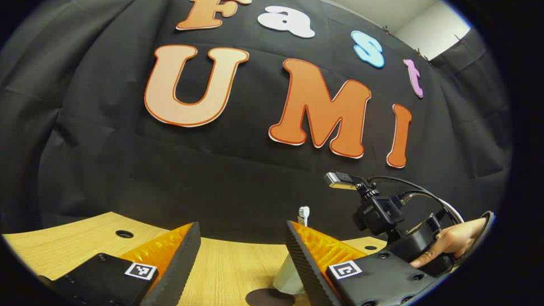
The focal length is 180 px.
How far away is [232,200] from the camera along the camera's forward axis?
0.524 meters

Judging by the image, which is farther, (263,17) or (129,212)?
(263,17)

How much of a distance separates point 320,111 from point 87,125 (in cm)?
79.8

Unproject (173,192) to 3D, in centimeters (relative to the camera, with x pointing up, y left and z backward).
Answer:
(-14.2, 29.4, -47.7)

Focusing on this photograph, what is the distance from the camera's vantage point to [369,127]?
642mm

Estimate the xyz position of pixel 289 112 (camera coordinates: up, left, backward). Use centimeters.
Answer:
(14.3, -5.8, -54.6)

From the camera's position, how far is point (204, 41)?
0.496 metres

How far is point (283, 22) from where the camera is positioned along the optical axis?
0.570m

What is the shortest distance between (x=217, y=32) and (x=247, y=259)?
885 millimetres

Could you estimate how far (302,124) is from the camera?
0.560 m

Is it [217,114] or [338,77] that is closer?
[217,114]

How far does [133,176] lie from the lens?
441 millimetres

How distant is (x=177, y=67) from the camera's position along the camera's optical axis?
18.41 inches

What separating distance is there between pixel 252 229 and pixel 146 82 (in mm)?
665

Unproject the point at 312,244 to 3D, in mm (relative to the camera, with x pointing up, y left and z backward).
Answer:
(-69, -30, -105)

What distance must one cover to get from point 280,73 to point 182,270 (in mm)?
605

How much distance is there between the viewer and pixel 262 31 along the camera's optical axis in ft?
1.789

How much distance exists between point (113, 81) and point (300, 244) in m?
0.700

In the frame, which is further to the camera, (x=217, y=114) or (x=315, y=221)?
(x=315, y=221)

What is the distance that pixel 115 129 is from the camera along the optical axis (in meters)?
0.419

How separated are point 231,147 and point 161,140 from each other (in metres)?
0.217
